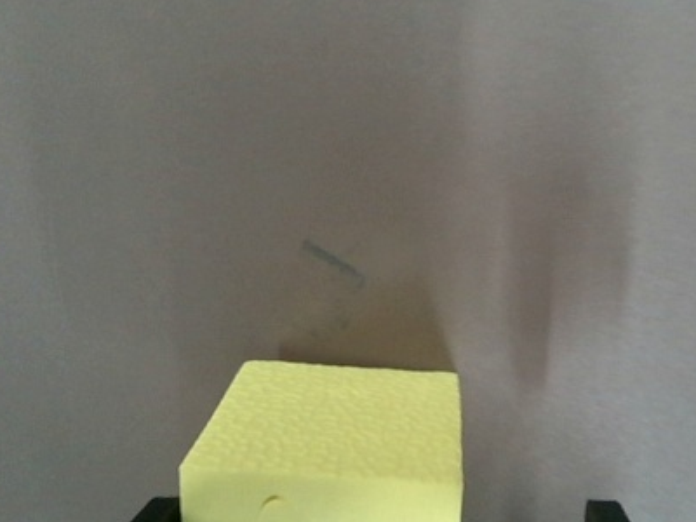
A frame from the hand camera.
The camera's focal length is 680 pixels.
I need the actual distance from point (528, 100) to point (373, 442), not the on-screen one.
Approx. 9.4 centimetres
how far away is point (373, 442) from the camera in this shot
Approx. 14.5 centimetres
From where this photo was taken, how far away is point (195, 197)?
Approx. 19.3 centimetres
What distance separates point (251, 46) from the camera?
Approx. 18.1 centimetres
Please report how much more distance separates the camera from point (416, 120) than from point (312, 448).
Approx. 3.4 centimetres
Judge whether point (569, 439) lies more than 9 centimetres away from the camera. Yes or no?
Yes
